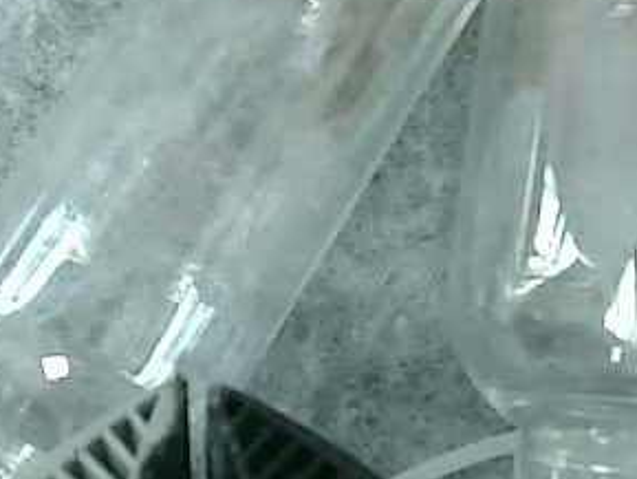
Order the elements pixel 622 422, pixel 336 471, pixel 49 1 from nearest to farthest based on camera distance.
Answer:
pixel 336 471 < pixel 622 422 < pixel 49 1

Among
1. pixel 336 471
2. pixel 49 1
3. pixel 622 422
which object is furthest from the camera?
pixel 49 1

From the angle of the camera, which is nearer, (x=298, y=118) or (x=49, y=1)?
(x=298, y=118)

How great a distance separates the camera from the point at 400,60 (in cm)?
16.5

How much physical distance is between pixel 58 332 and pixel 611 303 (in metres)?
0.083

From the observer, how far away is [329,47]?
0.534 ft

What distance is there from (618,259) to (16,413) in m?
0.093

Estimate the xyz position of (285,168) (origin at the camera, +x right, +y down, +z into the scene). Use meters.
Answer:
(-0.005, -0.011, 0.162)

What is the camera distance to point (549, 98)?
153mm

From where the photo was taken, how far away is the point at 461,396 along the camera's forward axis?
0.165m

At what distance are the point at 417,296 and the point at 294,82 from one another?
41 mm

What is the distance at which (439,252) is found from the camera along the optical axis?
17.4cm

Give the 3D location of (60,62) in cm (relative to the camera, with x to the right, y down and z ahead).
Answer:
(-4.7, -3.2, 18.1)

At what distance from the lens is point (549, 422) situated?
14.8cm

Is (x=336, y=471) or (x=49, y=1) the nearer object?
(x=336, y=471)

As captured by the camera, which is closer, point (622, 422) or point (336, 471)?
point (336, 471)

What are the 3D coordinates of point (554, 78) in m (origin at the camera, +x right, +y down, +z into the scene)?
(0.036, -0.025, 0.154)

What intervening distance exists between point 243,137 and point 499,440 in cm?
6.5

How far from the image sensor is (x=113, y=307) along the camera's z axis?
0.153 m

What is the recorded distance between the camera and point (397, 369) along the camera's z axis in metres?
0.166

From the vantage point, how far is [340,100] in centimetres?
16.4

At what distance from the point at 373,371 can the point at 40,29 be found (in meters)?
0.087
